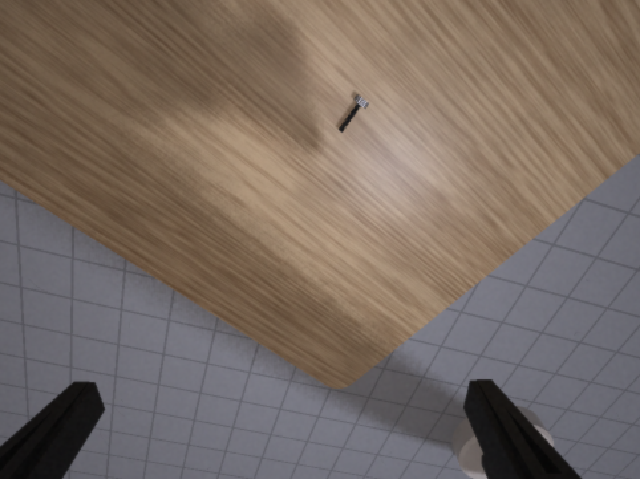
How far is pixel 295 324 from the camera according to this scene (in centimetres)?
29.4

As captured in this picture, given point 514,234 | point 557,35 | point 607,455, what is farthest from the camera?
point 607,455

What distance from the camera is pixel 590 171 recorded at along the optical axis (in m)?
0.24

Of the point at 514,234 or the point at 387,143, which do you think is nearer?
the point at 387,143

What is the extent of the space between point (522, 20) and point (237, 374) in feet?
1.09

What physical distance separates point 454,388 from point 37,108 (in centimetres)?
38.8

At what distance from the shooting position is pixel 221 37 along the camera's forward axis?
0.20 meters

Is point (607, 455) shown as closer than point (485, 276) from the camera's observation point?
No

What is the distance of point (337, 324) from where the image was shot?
29.5 cm

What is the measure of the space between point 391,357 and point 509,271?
0.12 meters

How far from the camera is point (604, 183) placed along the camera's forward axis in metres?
0.25

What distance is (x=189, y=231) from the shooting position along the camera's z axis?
0.26 metres

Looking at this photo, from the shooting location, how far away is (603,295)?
0.29 metres

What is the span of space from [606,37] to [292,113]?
188 mm

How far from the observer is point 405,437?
361mm

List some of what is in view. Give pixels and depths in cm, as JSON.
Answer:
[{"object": "bolt", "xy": [353, 112], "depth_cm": 21.7}]

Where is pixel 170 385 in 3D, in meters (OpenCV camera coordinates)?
(-0.136, 0.133, 0.323)

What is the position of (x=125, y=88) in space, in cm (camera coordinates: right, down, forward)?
(-11.8, -9.2, 21.4)
